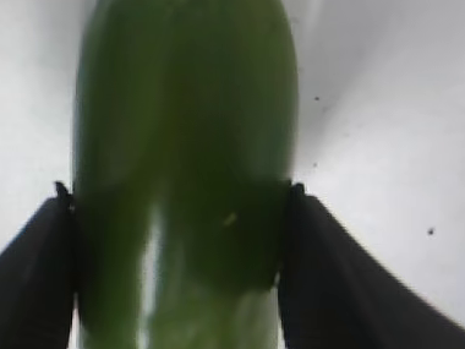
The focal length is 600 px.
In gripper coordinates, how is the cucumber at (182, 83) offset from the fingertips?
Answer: 1 mm right, 36 mm up, 6 mm back
